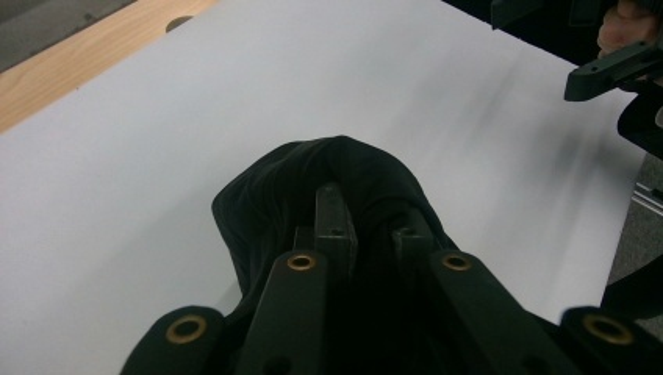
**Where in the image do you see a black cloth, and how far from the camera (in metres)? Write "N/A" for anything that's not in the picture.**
(x=313, y=180), 0.127 m

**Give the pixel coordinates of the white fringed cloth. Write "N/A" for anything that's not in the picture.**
N/A

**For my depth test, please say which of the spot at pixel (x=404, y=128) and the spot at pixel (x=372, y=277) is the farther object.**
The spot at pixel (x=404, y=128).

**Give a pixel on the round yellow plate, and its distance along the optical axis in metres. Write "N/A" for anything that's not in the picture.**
N/A

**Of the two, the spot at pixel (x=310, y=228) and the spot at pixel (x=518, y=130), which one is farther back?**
It would be the spot at pixel (x=518, y=130).

